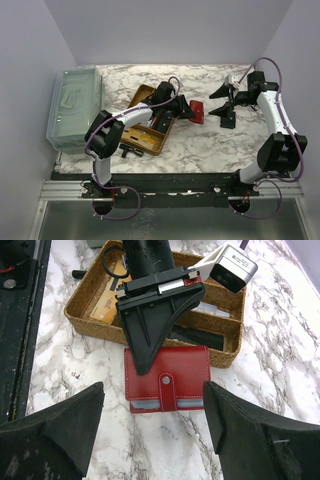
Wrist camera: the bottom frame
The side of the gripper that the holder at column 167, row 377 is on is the right.
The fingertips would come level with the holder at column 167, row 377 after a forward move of 54 millimetres.
